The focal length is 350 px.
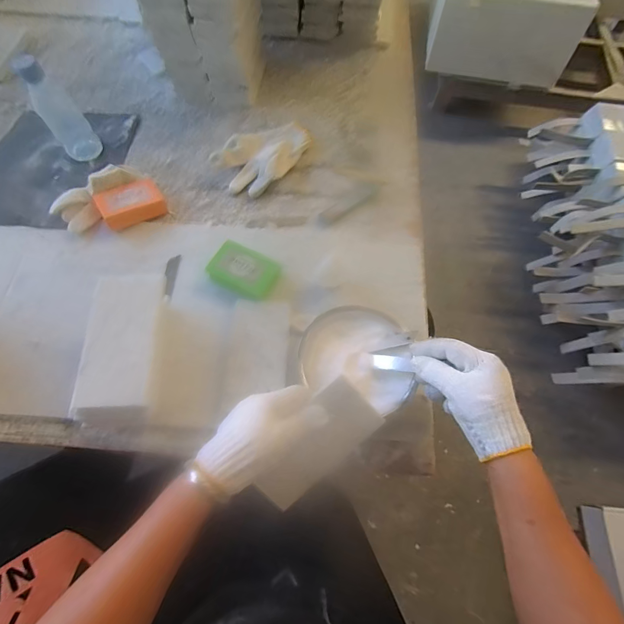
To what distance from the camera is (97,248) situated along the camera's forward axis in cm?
53.5

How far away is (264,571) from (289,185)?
1.937ft

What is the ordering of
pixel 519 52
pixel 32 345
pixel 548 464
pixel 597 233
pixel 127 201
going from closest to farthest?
pixel 32 345 < pixel 127 201 < pixel 597 233 < pixel 548 464 < pixel 519 52

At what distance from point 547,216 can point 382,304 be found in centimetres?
129.8

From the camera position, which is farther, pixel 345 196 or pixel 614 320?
pixel 614 320

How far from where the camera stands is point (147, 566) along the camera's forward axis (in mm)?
279

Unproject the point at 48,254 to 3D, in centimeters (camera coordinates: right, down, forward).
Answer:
(-39.9, -8.8, 52.5)

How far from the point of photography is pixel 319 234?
566 millimetres

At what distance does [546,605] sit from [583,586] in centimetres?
3.5

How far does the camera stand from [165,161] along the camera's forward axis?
0.63 m

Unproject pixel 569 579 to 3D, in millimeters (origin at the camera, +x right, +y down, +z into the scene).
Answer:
(221, 229, 297)

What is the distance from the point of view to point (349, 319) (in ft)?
1.57

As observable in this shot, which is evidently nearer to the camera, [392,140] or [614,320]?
[392,140]

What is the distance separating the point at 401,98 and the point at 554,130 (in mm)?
1249

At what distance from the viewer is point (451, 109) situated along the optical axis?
174.2 cm

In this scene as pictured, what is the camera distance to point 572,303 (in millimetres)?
1294

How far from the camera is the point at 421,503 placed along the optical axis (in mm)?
1164

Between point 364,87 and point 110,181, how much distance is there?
52.4cm

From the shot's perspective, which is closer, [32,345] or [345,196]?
[32,345]

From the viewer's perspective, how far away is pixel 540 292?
4.544ft

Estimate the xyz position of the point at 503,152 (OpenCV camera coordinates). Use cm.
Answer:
(90.2, -74.9, 163.3)

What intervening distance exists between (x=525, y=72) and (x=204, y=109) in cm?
169.2

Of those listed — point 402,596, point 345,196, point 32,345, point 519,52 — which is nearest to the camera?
point 32,345
